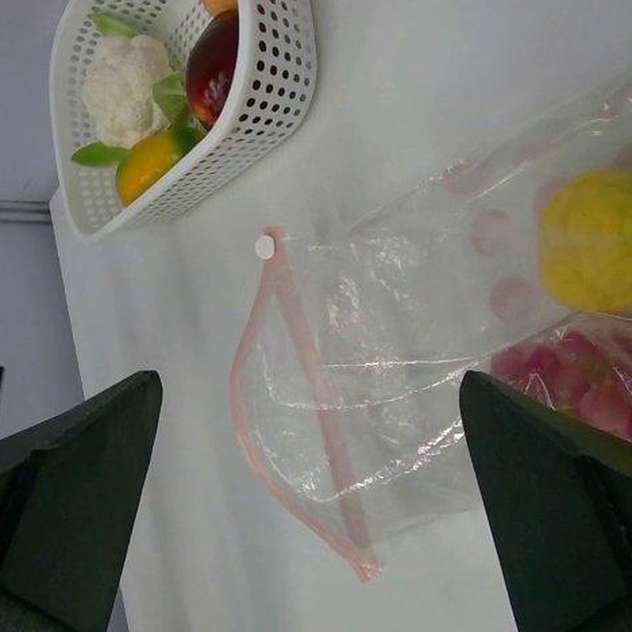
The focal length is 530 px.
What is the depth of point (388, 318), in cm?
36.4
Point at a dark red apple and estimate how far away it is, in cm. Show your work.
Pixel: (211, 64)
Endpoints: (200, 121), (221, 14)
Span in pixels = √((221 − 200)² + (121 − 14)²) = 109 px
Real span ≈ 7.4 cm
Depth = focal length × real span / span in pixels = 530 × 7.4 / 109 = 36.0 cm
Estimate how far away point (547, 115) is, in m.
0.276
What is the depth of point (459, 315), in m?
0.323
